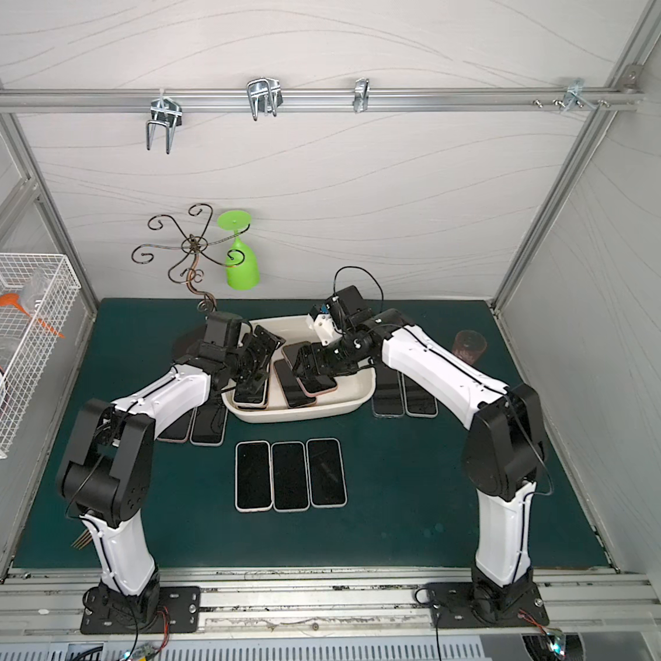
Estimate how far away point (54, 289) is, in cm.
73.8
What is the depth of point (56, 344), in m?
0.740
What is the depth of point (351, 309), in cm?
72.9
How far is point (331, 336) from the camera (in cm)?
83.6
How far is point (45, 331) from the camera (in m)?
0.708
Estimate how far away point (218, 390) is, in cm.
72.2
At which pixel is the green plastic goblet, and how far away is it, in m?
(242, 271), 1.015 m
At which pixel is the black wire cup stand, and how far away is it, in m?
(185, 270), 0.843 m
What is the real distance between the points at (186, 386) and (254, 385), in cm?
27.5
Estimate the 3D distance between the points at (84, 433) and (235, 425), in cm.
49.9
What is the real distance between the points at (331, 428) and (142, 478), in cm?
56.7
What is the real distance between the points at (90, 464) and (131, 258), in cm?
48.7
